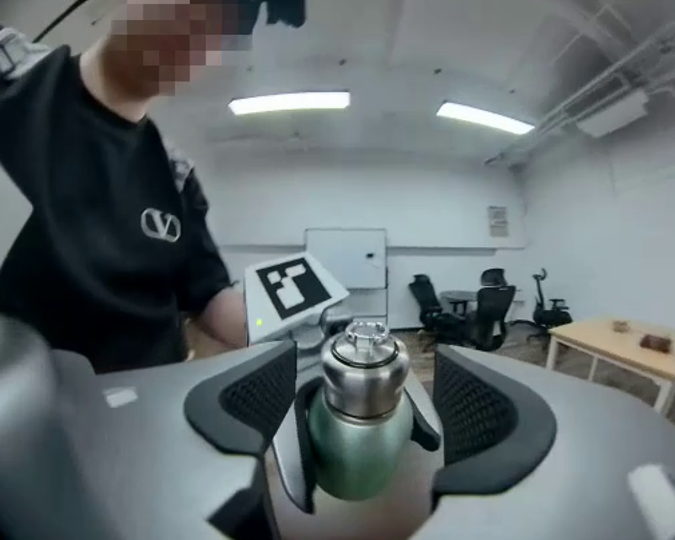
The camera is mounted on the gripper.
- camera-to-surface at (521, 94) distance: 1.39 metres
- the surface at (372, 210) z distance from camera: 3.12 metres
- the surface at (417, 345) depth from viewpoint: 2.78 metres
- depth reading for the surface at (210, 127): 2.63 metres
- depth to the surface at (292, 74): 1.76 metres
